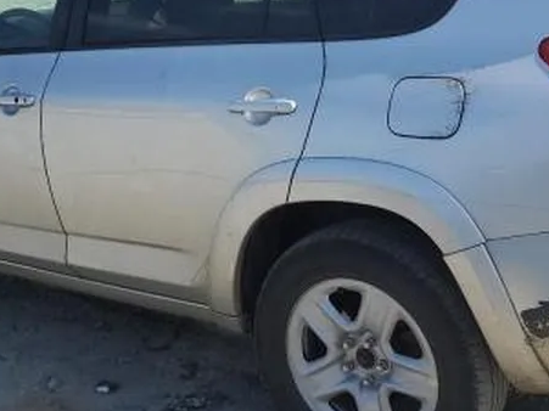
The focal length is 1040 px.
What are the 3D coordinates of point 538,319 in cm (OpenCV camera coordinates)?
(72, 31, 282)

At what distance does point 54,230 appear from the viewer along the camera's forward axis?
3924 millimetres

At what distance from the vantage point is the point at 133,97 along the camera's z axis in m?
3.51

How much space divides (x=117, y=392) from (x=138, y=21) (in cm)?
141

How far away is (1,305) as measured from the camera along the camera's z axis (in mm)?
4897

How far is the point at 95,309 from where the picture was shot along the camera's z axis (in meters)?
4.76

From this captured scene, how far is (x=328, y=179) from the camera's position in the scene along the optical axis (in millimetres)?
3047

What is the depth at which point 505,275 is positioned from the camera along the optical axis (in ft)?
9.26

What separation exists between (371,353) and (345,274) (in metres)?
0.27

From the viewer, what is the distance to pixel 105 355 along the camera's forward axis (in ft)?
14.2

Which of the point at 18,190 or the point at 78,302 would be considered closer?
the point at 18,190

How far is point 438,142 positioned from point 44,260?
1808mm

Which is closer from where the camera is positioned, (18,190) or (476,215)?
(476,215)

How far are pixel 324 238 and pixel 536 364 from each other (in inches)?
28.2

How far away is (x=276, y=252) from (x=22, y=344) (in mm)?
1533

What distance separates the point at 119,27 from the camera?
3.68m

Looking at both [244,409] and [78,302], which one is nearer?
[244,409]

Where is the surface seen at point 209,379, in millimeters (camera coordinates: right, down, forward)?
(-247, 672, 4051)

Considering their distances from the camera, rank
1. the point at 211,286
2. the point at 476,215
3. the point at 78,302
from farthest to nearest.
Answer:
1. the point at 78,302
2. the point at 211,286
3. the point at 476,215

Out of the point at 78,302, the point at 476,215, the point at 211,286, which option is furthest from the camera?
the point at 78,302

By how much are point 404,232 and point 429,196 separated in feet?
0.77

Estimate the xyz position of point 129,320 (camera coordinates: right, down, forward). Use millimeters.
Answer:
(-636, 504, 4621)

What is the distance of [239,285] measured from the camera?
136 inches
